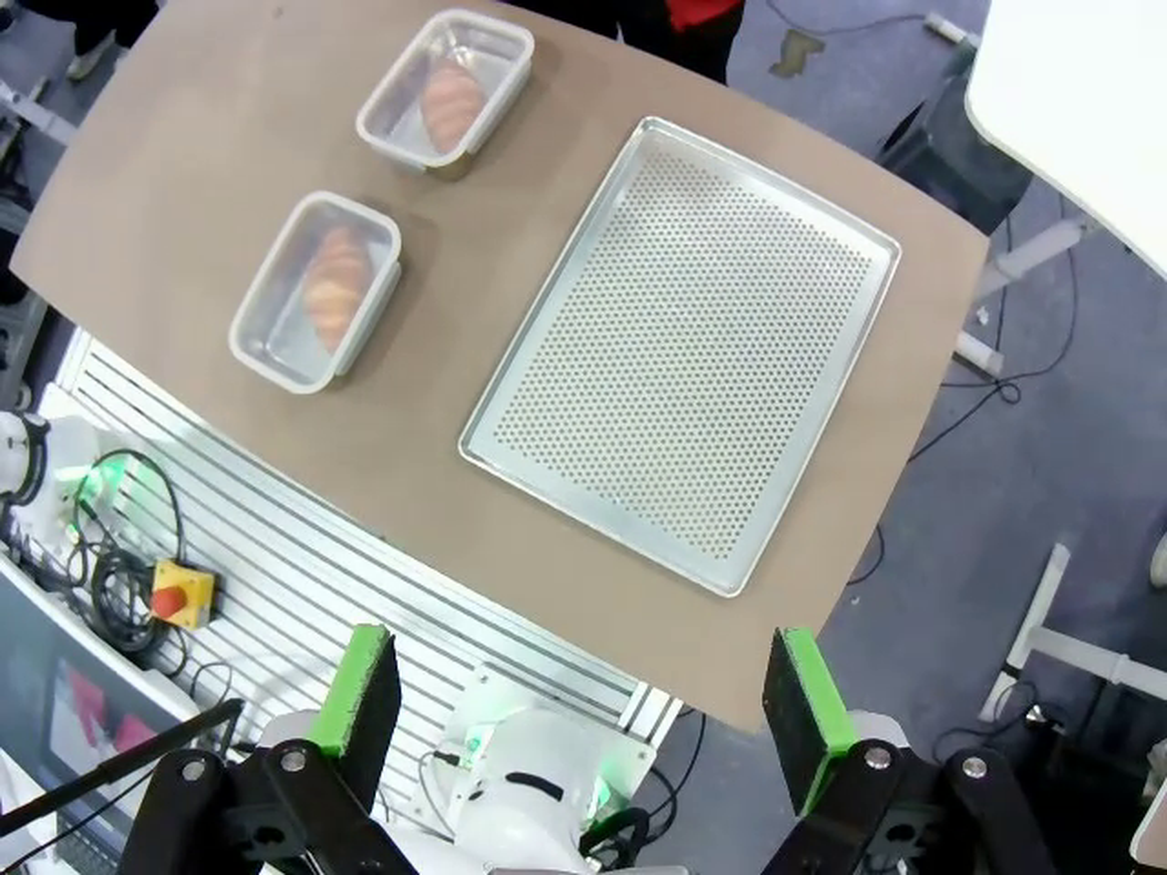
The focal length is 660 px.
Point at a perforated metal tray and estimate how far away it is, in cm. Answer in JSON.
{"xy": [659, 401], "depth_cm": 63.1}
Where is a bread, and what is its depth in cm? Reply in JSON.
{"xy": [451, 95], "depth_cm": 65.8}
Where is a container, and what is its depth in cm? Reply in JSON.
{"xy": [487, 46], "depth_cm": 63.9}
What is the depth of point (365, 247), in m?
0.654
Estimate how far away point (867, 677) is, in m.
1.429
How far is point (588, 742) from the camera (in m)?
0.724
